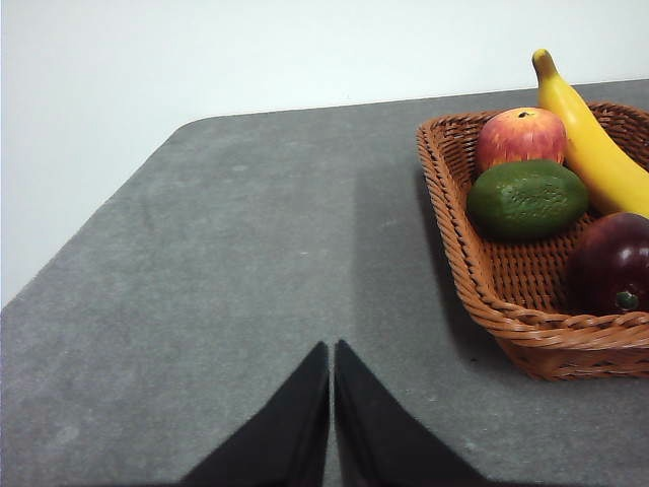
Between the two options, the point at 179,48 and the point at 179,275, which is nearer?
the point at 179,275

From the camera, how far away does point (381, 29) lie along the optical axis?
0.651 metres

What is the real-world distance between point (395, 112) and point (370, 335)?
45.3 cm

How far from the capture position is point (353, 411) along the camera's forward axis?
0.087m

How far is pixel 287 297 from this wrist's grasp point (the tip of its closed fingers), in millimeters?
208

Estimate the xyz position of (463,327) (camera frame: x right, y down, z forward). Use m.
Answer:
(0.082, 0.052, 0.287)

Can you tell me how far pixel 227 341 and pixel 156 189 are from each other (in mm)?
277

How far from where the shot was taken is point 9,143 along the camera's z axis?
74.7 centimetres

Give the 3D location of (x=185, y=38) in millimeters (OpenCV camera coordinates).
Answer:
(-210, -295, 662)

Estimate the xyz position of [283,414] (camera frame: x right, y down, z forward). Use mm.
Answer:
(-9, 31, 85)

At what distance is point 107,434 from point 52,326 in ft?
0.393

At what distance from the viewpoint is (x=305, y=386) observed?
9.6cm

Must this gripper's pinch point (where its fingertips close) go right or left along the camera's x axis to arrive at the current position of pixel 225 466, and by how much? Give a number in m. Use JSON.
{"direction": "left", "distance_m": 0.017}

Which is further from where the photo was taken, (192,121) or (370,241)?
(192,121)

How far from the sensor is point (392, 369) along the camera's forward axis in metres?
0.265

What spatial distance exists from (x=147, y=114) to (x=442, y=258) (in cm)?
56.5

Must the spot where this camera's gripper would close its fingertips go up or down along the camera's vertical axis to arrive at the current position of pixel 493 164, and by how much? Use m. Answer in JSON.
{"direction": "up", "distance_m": 0.093}

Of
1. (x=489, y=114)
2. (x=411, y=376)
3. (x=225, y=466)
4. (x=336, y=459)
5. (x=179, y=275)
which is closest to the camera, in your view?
(x=225, y=466)

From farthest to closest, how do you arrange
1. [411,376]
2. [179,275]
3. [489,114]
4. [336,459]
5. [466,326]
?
[489,114] > [179,275] > [466,326] > [411,376] > [336,459]

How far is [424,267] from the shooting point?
13.50 inches

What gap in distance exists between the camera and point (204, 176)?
0.529 meters

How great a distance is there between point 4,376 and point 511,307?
30.2cm

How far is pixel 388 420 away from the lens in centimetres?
8.2

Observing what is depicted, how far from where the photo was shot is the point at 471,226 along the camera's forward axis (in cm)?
33.3

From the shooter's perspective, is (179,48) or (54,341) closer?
(54,341)

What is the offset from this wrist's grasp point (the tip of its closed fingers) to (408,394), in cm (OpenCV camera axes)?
(4.0, 5.2, 12.7)

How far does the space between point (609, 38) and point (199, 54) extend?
0.587 meters
